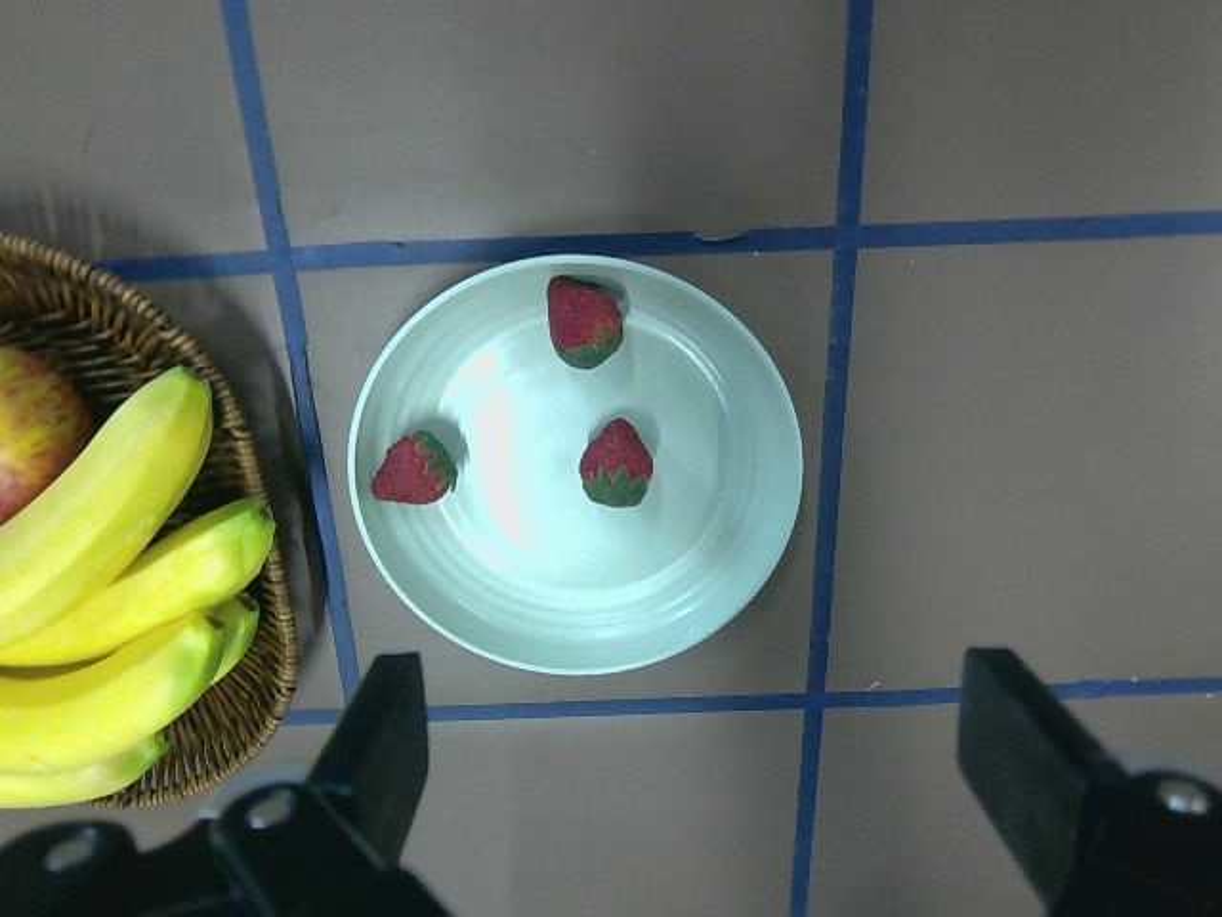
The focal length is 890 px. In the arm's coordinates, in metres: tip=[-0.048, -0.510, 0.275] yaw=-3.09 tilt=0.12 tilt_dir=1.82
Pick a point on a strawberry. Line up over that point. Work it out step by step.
Strawberry: at (617, 467)
Where the gripper would land: (650, 365)
Offset right in the picture ≈ -0.016 m
Offset up in the picture ≈ -0.037 m
Picture right, in the arm's axes = (cos(yaw), sin(yaw)) = (cos(-3.09), sin(-3.09)) = (-0.999, -0.052)
Picture up, in the arm's axes = (-sin(yaw), cos(yaw)) = (0.052, -0.999)
Move = offset right · picture right + offset up · picture up = -0.016 · (-0.999, -0.052) + (-0.037) · (0.052, -0.999) = (0.014, 0.038) m
New position = tip + move = (-0.048, -0.510) + (0.014, 0.038) = (-0.034, -0.472) m
Length of the move = √(0.014² + 0.038²) = 0.040 m
Lined up before moving (within 0.02 m)? 0.040 ≥ 0.02, so no
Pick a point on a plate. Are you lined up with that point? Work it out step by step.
Plate: at (541, 577)
Where the gripper would land: (650, 365)
Offset right in the picture ≈ -0.053 m
Offset up in the picture ≈ -0.102 m
Picture right, in the arm's axes = (cos(yaw), sin(yaw)) = (cos(-3.09), sin(-3.09)) = (-0.999, -0.052)
Picture up, in the arm's axes = (-sin(yaw), cos(yaw)) = (0.052, -0.999)
Move = offset right · picture right + offset up · picture up = -0.053 · (-0.999, -0.052) + (-0.102) · (0.052, -0.999) = (0.048, 0.105) m
New position = tip + move = (-0.048, -0.510) + (0.048, 0.105) = (0.000, -0.405) m
Length of the move = √(0.048² + 0.105²) = 0.115 m
Lined up (within 0.02 m)? 0.115 ≥ 0.02, so no
